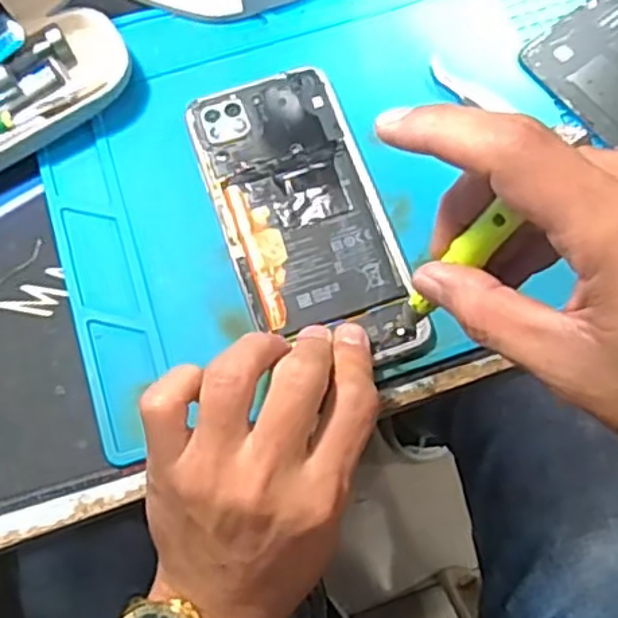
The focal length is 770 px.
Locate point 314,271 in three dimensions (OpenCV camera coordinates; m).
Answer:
(0.003, -0.018, 0.353)

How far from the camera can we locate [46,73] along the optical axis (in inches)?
15.22

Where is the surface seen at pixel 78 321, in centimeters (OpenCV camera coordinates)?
(-10.6, 0.5, 35.8)

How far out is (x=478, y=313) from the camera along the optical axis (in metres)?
0.240

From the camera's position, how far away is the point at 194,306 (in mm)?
360

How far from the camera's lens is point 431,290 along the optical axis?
0.834 ft

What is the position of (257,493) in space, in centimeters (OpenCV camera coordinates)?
(-1.9, 6.9, 29.2)

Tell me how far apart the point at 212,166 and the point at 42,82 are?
0.325 feet

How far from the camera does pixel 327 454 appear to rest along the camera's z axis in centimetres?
29.9

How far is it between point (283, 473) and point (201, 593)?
68 millimetres

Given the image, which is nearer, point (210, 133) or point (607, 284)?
point (607, 284)

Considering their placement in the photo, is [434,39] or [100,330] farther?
[434,39]

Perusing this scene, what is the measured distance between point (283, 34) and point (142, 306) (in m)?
0.166

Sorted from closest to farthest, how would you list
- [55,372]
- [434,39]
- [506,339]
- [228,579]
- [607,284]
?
[607,284], [506,339], [228,579], [55,372], [434,39]

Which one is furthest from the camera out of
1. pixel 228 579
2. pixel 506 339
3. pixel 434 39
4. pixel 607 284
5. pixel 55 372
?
pixel 434 39

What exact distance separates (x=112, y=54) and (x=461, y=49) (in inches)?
7.02

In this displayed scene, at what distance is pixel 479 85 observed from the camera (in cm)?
38.8

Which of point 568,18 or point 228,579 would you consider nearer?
point 228,579

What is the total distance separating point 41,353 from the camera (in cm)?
35.5

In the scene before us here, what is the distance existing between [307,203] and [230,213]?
3.7 centimetres

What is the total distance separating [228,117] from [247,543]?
0.663 feet

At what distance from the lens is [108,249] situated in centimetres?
36.9

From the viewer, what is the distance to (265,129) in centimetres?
37.7
